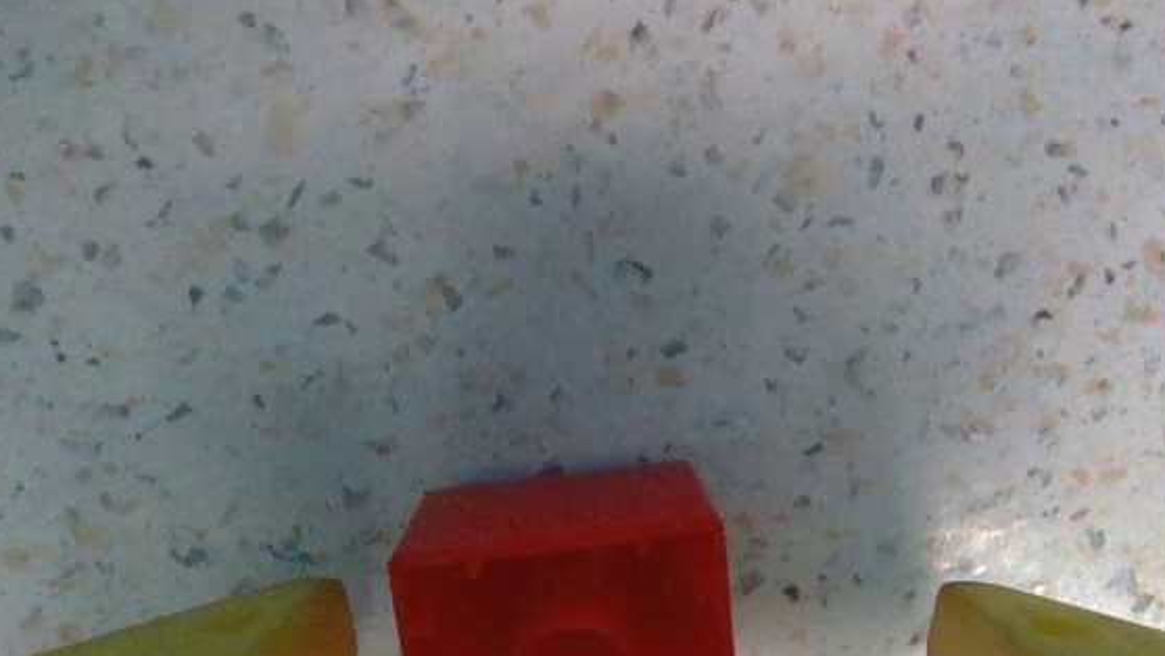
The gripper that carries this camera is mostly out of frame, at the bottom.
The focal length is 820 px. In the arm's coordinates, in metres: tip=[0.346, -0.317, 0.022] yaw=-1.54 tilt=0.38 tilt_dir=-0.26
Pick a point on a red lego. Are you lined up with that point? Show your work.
Red lego: pixel (564, 611)
Where the gripper would land: (637, 625)
Gap right in the picture ≈ -0.009 m
Gap up in the picture ≈ 0.008 m
Picture right, in the arm's axes = (cos(yaw), sin(yaw)) = (cos(-1.54), sin(-1.54)) = (0.031, -1.000)
Picture up, in the arm's axes = (-sin(yaw), cos(yaw)) = (1.000, 0.031)
Move = gap right × picture right + gap up × picture up = -0.009 × (0.031, -1.000) + 0.008 × (1.000, 0.031) = (0.008, 0.009) m
Target = tip + move = (0.346, -0.317) + (0.008, 0.009) = (0.354, -0.308) m
Length of the move = √(0.008² + 0.009²) = 0.012 m
Lined up (within 0.02 m)? 0.012 < 0.02, so yes
